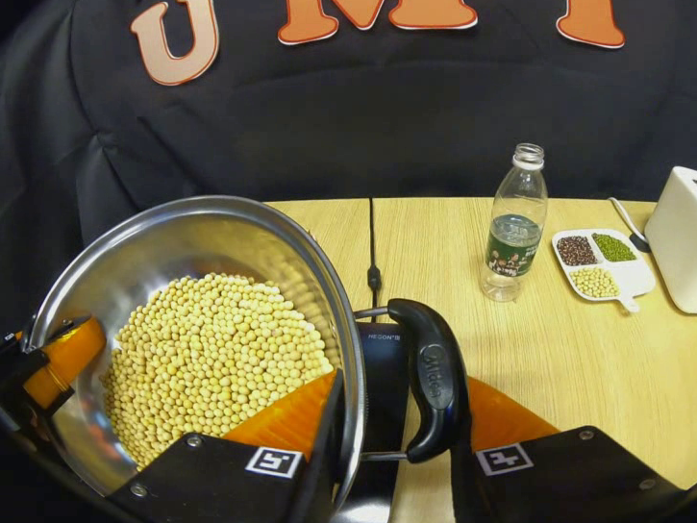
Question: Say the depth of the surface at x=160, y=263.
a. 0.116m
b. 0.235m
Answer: b

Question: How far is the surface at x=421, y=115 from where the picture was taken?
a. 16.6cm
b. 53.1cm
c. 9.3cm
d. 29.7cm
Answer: b

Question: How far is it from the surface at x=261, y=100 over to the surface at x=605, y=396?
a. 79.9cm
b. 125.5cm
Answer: a

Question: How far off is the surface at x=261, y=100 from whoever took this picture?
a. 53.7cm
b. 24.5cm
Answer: a

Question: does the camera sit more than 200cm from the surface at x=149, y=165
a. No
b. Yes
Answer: a

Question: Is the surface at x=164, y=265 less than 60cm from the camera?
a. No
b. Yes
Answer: b

